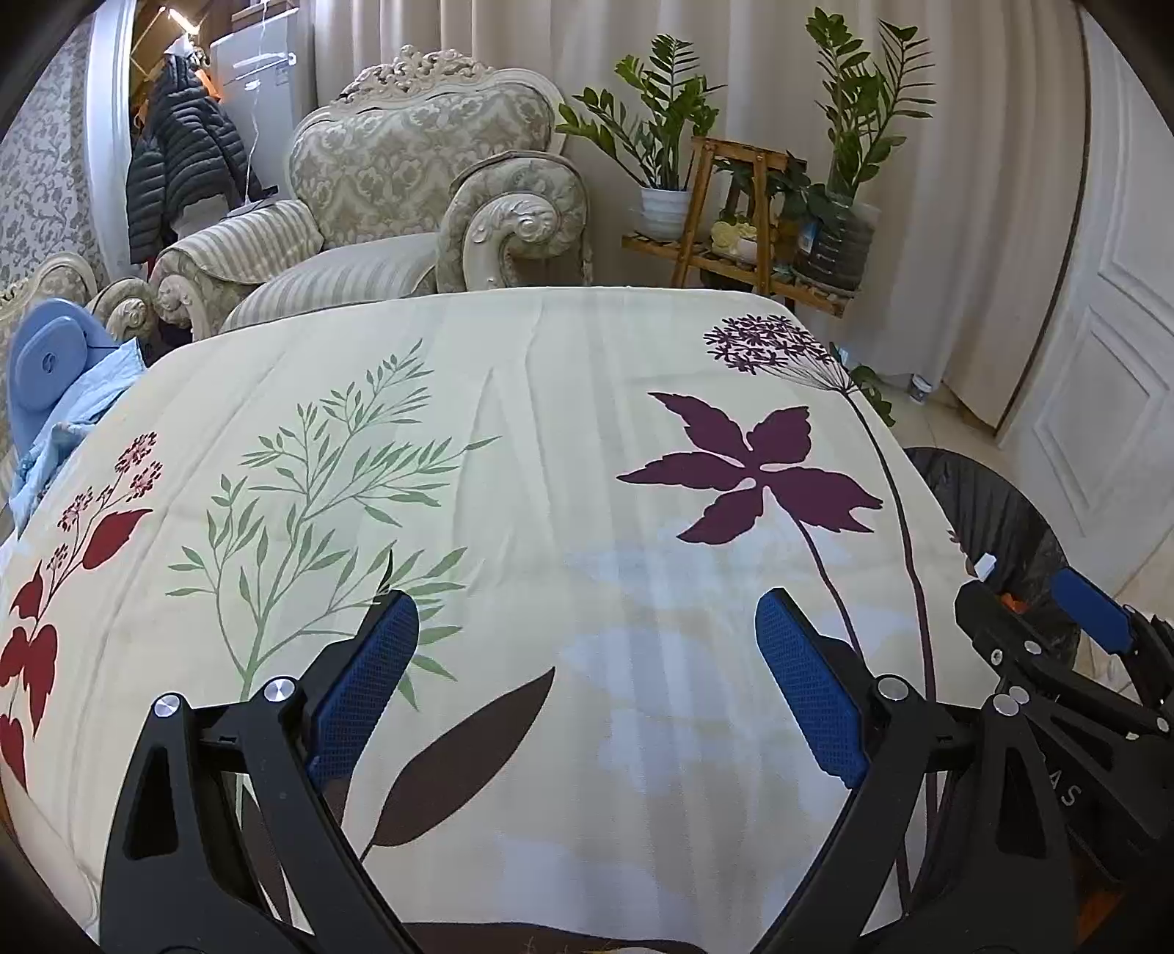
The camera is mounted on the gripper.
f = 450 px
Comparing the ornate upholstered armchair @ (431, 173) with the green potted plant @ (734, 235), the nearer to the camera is the green potted plant.
